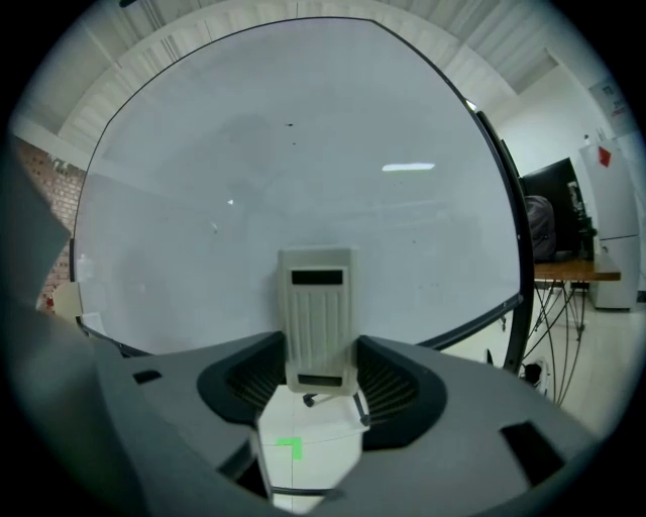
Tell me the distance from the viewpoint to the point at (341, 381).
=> roughly 0.094 m
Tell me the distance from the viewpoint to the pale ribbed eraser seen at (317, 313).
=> roughly 0.095 m
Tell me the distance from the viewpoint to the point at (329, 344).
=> roughly 0.095 m
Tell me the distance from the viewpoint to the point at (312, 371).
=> roughly 0.096 m
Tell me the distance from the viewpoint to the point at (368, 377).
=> roughly 0.080 m
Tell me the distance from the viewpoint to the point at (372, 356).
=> roughly 0.078 m
